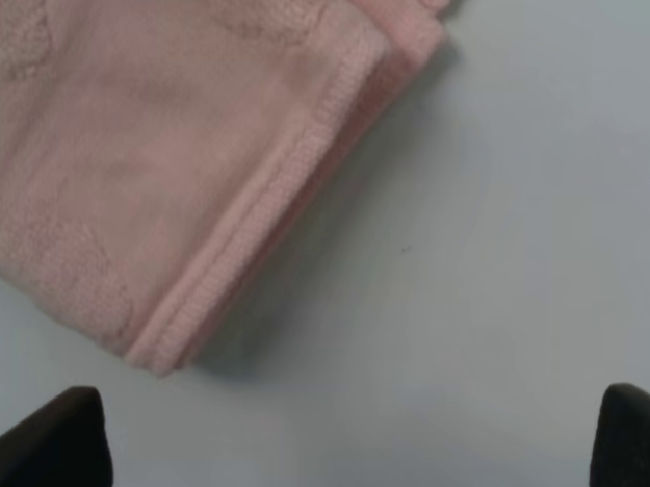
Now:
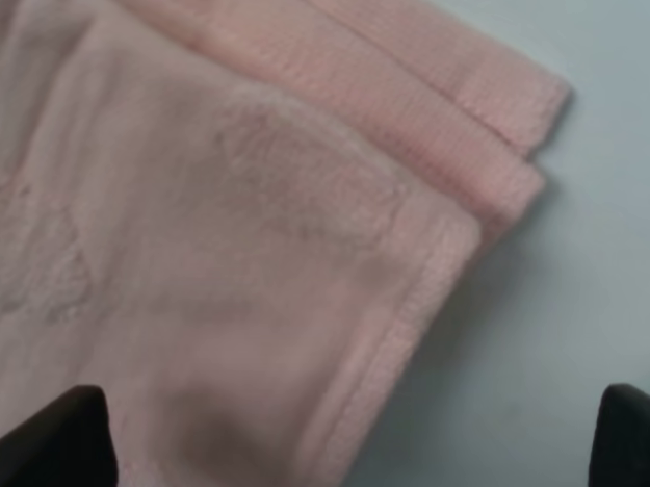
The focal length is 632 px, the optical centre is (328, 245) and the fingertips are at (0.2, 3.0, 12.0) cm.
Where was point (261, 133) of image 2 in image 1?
out of view
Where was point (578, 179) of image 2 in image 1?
[475, 47]
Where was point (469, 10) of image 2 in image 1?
out of view
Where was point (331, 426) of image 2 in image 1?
[248, 208]
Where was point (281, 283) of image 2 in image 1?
[219, 75]
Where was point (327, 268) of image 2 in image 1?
[260, 63]
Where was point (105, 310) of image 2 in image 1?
[60, 75]
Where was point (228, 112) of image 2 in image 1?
out of view
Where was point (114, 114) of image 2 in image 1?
out of view
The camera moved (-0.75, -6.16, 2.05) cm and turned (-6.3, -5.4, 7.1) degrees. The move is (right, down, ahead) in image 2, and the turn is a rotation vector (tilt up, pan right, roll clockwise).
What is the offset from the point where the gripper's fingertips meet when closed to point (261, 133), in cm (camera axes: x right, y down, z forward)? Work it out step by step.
In image 1: out of view, so can't triangulate
Depth by eye ≈ 11.6 cm
Right of the camera = (x − centre x) × depth / focal length = (261 − 328) × 11.6 / 632 = -1.2 cm
Down from the camera = (y − centre y) × depth / focal length = (133 − 245) × 11.6 / 632 = -2.1 cm
Offset = (right, down, depth) − fingertips = (-1.2, -2.1, 11.6) − (0.2, 3.0, 12.0) = (-1.4, -5.1, -0.4) cm
Between the fingers? no
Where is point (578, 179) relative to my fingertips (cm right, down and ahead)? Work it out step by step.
In image 1: (475, 47)
Lens distortion: small
Corrected for the turn = (475, 47) rotated by (6.3, 5.4, -7.1) degrees = (515, -61)
Disparity in y = -61 − 179 = -240 px
Pixels from centre = -61 − 245 = -306 px
Depth = (focal length × move down − pixels from centre × move ahead) / disparity = (632 × (-6.16) − (-306) × 2.05) / (-240) = (-3893.12 − (-627.3)) / (-240) = -3265.82 / (-240) = 13.6 cm
Right of the camera = (x − centre x) × depth / focal length = (578 − 328) × 13.6 / 632 = 5.4 cm
Down from the camera = (y − centre y) × depth / focal length = (179 − 245) × 13.6 / 632 = -1.4 cm
Offset = (right, down, depth) − fingertips = (5.4, -1.4, 13.6) − (0.2, 3.0, 12.0) = (5.2, -4.4, 1.6) cm
Between the fingers? no
